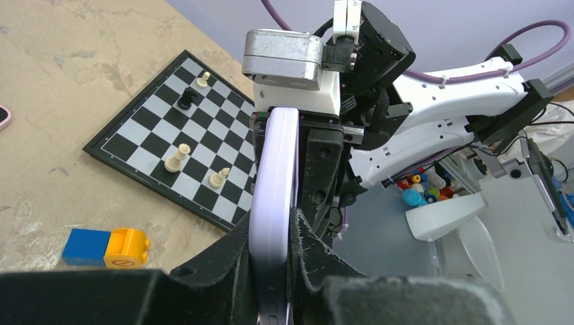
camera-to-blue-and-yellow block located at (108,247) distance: 32.1cm
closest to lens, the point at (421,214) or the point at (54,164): the point at (54,164)
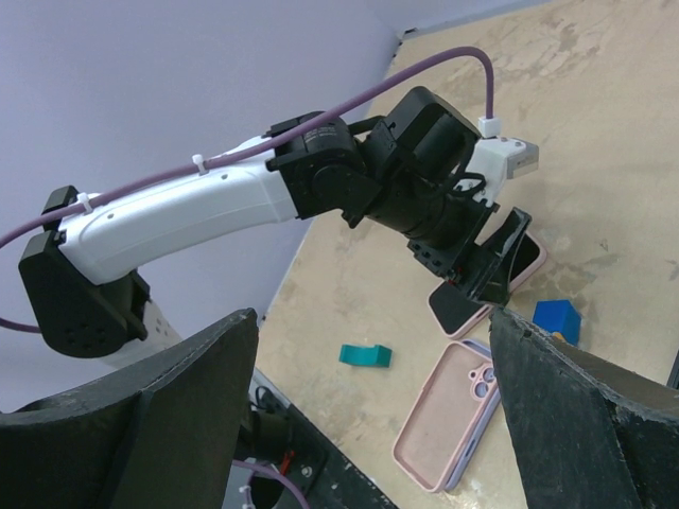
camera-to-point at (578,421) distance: 8.0cm
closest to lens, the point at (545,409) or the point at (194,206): the point at (545,409)
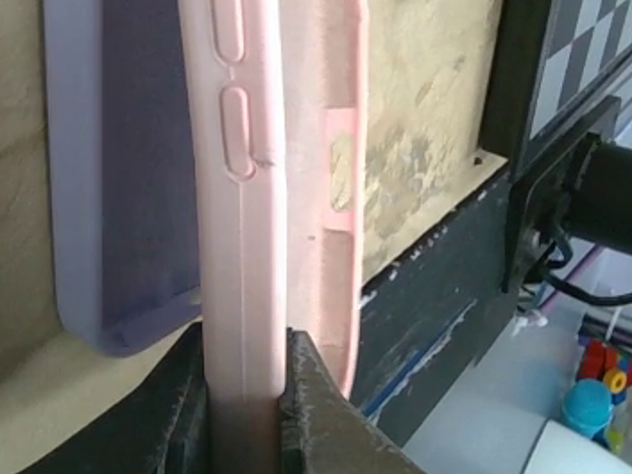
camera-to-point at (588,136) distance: 47.3cm
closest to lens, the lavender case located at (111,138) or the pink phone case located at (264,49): the pink phone case
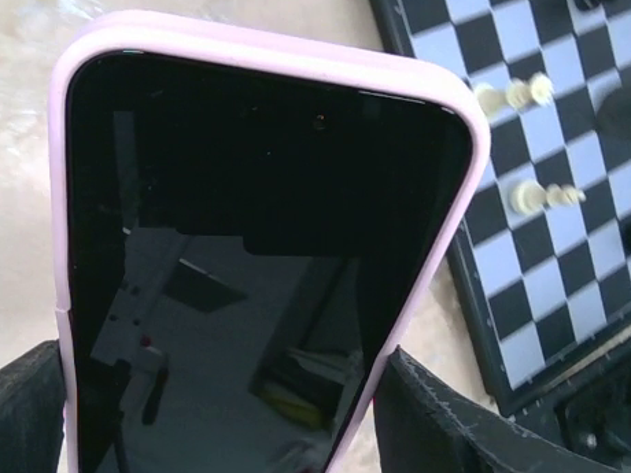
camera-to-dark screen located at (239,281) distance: 11.6cm
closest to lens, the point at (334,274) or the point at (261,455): the point at (334,274)
